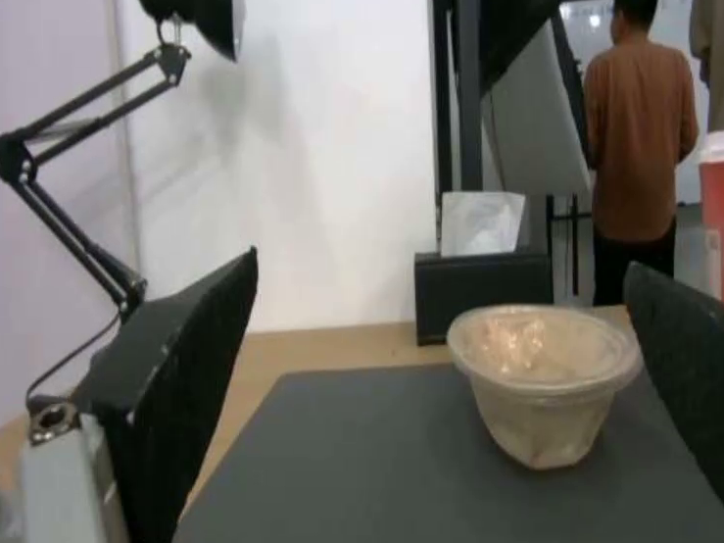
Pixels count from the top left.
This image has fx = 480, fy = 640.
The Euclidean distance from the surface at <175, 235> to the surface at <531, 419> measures 714 mm.
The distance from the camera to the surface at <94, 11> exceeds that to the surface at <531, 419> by 507 mm.
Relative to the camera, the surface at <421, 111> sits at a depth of 817 mm.
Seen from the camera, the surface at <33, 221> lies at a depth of 865 mm.
